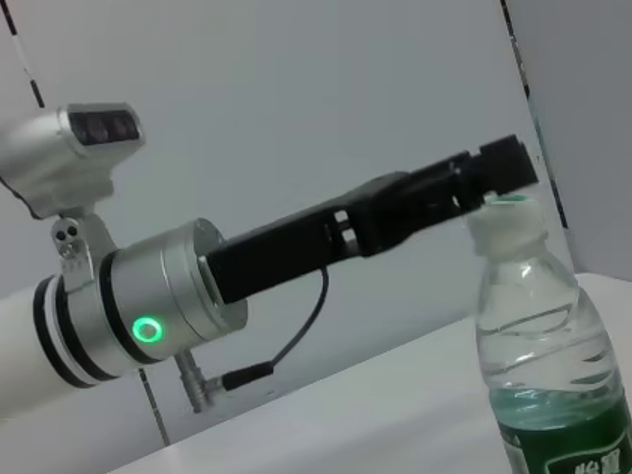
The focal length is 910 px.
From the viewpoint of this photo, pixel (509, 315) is 40 centimetres away.
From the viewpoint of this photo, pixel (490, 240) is 40 centimetres away.
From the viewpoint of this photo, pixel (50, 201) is 44 centimetres away.
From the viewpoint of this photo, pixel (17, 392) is 45 centimetres away.
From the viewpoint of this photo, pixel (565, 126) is 79 centimetres away.
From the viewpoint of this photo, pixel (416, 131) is 80 centimetres away.
